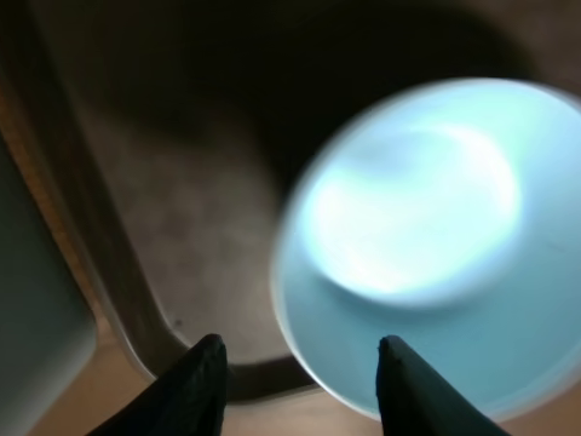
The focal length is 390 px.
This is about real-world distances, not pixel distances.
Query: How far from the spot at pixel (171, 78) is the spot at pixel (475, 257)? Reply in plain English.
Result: Straight-line distance, the spot at pixel (475, 257) to the spot at pixel (171, 78): 14.2 centimetres.
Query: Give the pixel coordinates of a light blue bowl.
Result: (464, 230)
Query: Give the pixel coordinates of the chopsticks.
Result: I don't see any chopsticks in this image.
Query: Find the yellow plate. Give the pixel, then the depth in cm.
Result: I don't see any yellow plate in this image.
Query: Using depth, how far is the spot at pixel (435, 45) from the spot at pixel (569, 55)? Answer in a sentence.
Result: As the crow flies, the spot at pixel (435, 45) to the spot at pixel (569, 55) is 5.6 centimetres.
